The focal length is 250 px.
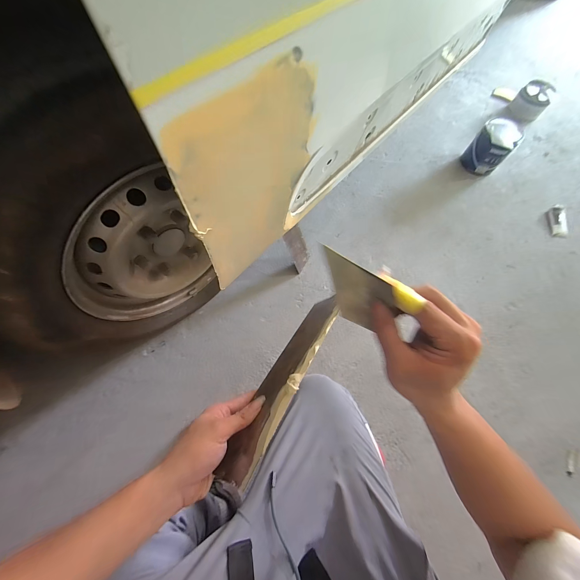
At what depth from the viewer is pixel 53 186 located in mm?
302

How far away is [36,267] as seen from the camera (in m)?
0.353

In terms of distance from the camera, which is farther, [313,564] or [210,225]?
[313,564]

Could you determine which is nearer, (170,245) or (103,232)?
(103,232)

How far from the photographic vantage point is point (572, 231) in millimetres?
921

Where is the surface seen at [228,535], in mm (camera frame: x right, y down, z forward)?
(-80, 321, 331)

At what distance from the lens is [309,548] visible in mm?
355

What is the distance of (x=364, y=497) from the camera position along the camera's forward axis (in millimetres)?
389

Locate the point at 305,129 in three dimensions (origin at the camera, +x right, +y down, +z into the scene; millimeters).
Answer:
(17, -186, 293)

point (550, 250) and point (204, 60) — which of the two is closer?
point (204, 60)

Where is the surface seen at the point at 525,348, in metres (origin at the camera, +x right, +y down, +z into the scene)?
(0.737, 0.183, 0.790)

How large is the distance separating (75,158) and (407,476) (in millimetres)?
935

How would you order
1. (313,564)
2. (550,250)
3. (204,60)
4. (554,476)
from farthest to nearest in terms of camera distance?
(550,250)
(554,476)
(313,564)
(204,60)

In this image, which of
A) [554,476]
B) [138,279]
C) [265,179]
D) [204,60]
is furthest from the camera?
[554,476]

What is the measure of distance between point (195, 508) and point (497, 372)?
85.8cm

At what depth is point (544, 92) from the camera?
1.081 metres

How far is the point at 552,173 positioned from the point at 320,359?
125.1 centimetres

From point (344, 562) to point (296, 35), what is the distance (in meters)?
0.617

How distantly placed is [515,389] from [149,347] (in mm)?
1096

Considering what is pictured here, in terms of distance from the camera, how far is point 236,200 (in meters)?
0.280

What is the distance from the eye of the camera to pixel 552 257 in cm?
90.2

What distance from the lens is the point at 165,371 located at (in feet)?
2.392

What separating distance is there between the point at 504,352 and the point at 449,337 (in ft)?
2.745
